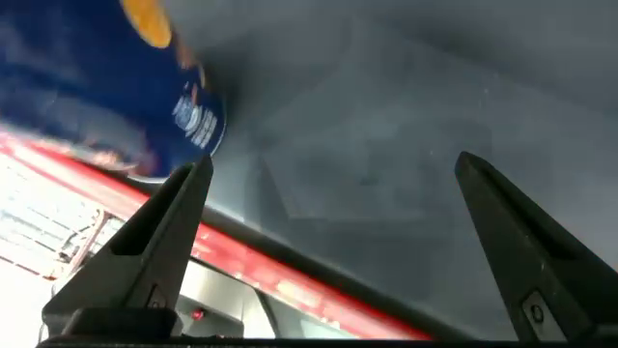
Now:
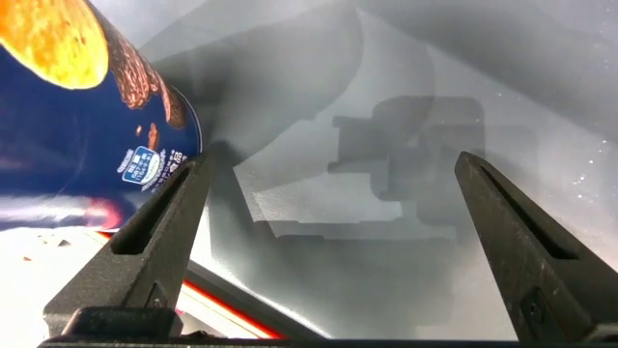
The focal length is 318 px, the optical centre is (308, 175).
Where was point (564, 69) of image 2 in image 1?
[507, 37]
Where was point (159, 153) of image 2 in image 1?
[198, 108]
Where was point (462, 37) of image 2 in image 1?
[422, 20]
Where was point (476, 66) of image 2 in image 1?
[436, 41]
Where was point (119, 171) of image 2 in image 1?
[172, 114]
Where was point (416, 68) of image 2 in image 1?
[388, 46]
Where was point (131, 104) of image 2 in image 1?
[183, 67]
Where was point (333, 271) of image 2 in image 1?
[332, 200]
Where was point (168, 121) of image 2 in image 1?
[203, 87]
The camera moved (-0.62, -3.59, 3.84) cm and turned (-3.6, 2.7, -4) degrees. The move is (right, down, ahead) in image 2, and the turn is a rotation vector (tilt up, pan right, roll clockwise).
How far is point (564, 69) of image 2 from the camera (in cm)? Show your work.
In image 1: (507, 37)
Lens distortion: small
With the camera's turn undone = (507, 37) rotated by (3.6, -2.7, 4) degrees = (502, 31)
Parallax in x = 502 − 564 = -62 px
Pixels from centre = 502 − 308 = 194 px
Depth = (focal length × move right − pixels from centre × move ahead) ÷ parallax = (318 × (-0.62) − 194 × 3.84) ÷ (-62) = (-197.16 − 744.96) ÷ (-62) = -942.12 ÷ (-62) = 15.2 cm
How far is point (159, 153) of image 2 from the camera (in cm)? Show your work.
In image 1: (198, 108)
Lens distortion: small
With the camera's turn undone = (198, 108) rotated by (3.6, -2.7, 4) degrees = (185, 77)
Parallax in y = 77 − 153 = -76 px
Pixels from centre = 77 − 175 = -98 px
Depth = (focal length × move down − pixels from centre × move ahead) ÷ parallax = (318 × (-3.59) − (-98) × 3.84) ÷ (-76) = (-1141.62 − (-376.32)) ÷ (-76) = -765.3 ÷ (-76) = 10.1 cm
